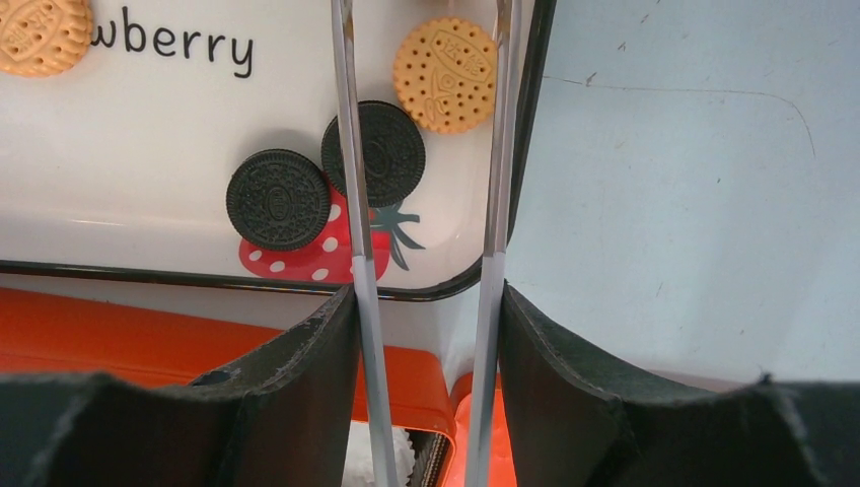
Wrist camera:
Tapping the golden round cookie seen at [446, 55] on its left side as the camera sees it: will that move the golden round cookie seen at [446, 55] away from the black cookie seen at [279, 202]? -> yes
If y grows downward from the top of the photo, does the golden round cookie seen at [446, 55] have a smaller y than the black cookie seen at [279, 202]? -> yes
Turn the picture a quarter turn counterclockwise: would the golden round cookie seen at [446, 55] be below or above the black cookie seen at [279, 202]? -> above
